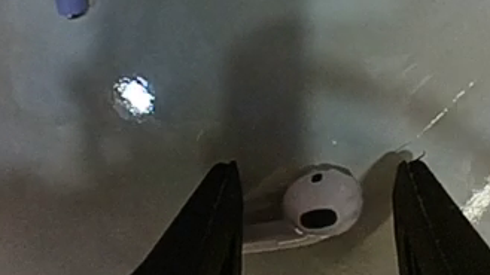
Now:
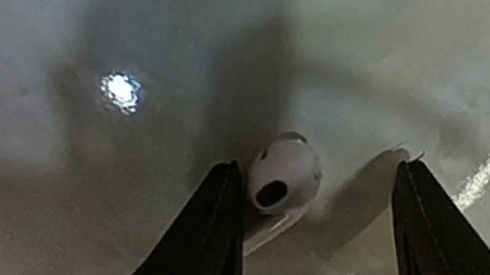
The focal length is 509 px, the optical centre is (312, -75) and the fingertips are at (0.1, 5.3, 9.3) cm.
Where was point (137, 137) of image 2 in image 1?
[154, 147]
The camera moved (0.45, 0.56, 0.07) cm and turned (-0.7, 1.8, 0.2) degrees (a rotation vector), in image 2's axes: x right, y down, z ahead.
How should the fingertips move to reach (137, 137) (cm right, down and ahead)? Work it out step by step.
Same point in image 1: (154, 147)
Lens distortion: too large to triangulate
Estimated depth ≈ 9.4 cm
Right of the camera ≈ -3.6 cm
Down from the camera ≈ 4.4 cm
Offset = (right, down, depth) − fingertips = (-3.6, 4.4, 9.4) − (0.1, 5.3, 9.3) = (-3.7, -0.9, 0.1) cm
Would the fingertips close on that exact spot? maybe
